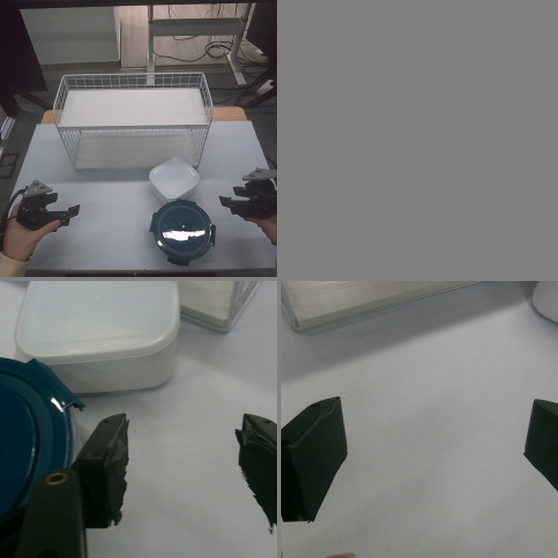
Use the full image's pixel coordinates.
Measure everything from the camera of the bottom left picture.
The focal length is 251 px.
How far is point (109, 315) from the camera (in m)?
0.18
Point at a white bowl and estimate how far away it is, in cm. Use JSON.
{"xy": [97, 333], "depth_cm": 17.7}
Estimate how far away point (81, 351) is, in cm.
17.1
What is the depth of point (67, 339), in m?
0.18
